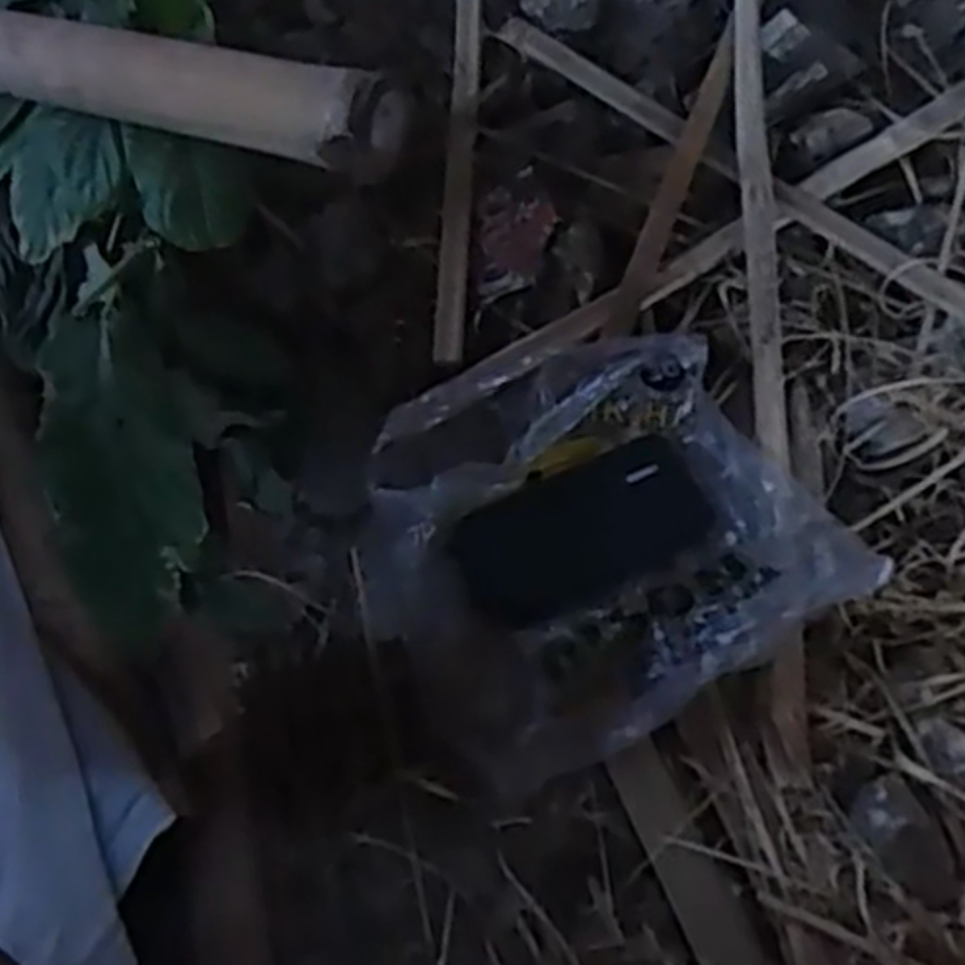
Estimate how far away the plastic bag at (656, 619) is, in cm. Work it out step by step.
Endpoints: (430, 723), (803, 486)
Real size: about 28.6 cm
Size in pixels = sqrt((803 - 430)^2 + (723 - 486)^2) = 442 px
Focal length: about 1160 px
Distance from the camera = focal length * real size / size in pixels = 1160 * 28.6 / 442 = 75.1 cm
